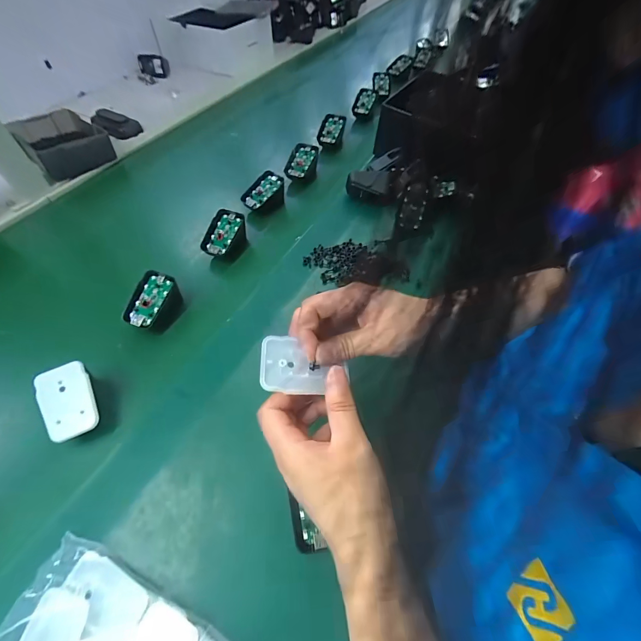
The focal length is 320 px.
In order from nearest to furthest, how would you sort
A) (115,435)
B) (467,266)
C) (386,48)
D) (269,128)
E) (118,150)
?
(115,435) < (467,266) < (118,150) < (269,128) < (386,48)

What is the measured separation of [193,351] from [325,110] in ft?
4.06

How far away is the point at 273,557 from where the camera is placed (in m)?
0.27

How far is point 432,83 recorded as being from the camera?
0.62m

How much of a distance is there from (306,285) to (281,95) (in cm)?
84.1

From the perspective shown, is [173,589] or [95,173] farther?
[95,173]

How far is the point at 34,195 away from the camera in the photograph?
51.2cm

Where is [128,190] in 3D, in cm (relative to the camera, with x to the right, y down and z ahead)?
(-36.3, -24.6, 60.4)

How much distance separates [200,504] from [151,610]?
0.07 m

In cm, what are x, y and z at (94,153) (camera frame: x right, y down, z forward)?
(-38.2, -28.3, 54.1)

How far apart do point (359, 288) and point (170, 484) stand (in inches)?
9.79

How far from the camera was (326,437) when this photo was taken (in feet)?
0.85

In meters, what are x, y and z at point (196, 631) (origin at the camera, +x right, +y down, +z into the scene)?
(-0.090, 0.225, 0.231)

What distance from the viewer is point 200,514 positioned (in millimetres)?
285

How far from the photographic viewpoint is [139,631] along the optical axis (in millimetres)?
230

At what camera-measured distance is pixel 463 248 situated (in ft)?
1.62

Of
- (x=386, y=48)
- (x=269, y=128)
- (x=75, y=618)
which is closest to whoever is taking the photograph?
(x=75, y=618)

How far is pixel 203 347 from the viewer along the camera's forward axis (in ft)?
1.24

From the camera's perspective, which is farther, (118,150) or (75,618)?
(118,150)

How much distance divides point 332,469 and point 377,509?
31 mm

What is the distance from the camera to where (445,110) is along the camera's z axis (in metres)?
0.69

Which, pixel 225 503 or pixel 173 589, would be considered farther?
pixel 225 503

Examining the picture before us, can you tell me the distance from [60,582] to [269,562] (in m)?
0.15
